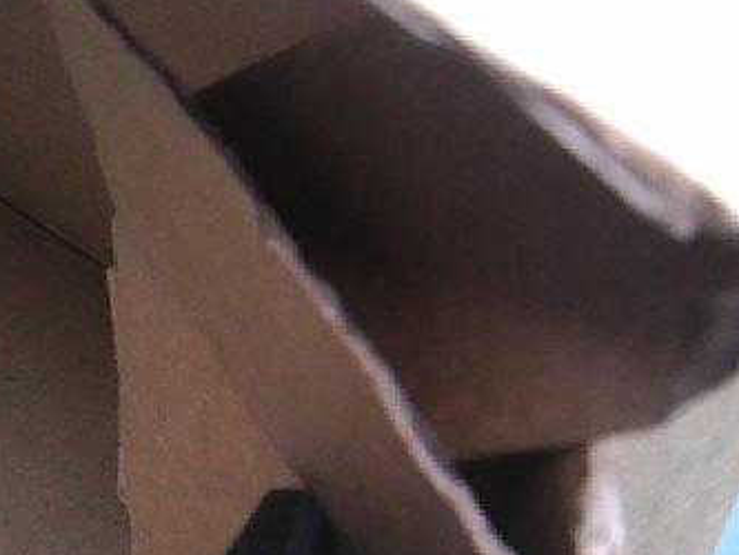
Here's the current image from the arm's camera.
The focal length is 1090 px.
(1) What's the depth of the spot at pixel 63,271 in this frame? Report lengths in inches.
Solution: 12.9 inches
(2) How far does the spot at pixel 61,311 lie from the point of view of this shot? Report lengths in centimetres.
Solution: 31.8 centimetres
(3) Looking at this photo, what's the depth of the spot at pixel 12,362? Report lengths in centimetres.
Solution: 30.5 centimetres
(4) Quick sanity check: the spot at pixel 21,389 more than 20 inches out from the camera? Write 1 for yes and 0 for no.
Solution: 0
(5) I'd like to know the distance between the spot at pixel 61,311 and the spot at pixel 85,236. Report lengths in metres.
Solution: 0.023 metres
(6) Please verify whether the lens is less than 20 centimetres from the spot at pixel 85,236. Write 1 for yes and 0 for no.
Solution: 0
